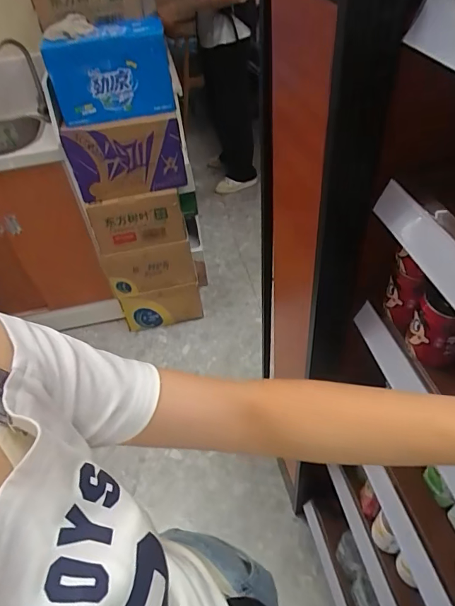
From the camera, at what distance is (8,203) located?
163.7cm

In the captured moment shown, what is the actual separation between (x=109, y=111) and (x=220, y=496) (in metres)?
1.410

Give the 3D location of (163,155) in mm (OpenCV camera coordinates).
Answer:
(-236, -545, 1544)

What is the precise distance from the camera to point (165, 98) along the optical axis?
1472 mm

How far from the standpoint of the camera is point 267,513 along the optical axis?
4.681 ft

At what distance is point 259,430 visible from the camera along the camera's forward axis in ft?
1.116

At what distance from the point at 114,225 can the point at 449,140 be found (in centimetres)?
140.6

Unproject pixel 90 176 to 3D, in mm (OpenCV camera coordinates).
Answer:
(-508, -471, 1557)

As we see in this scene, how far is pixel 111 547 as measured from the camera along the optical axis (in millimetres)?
245

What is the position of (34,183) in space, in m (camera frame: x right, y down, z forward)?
(-0.732, -0.451, 1.587)

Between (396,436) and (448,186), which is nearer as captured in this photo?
(396,436)

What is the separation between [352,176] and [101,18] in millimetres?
1333

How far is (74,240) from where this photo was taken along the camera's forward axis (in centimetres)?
172.4

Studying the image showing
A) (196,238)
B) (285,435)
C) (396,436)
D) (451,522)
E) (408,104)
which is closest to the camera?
(396,436)

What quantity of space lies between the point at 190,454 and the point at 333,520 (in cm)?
64.6

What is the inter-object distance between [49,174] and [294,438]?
1.530m

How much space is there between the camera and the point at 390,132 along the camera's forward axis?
0.514m

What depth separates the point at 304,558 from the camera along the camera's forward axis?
1.295 meters

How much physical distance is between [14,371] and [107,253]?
61.15 inches

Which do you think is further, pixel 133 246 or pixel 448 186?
pixel 133 246

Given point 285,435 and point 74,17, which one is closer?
point 285,435

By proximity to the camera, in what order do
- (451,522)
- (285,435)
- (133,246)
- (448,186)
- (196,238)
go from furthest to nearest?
(196,238) → (133,246) → (451,522) → (448,186) → (285,435)

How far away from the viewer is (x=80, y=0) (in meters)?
1.464
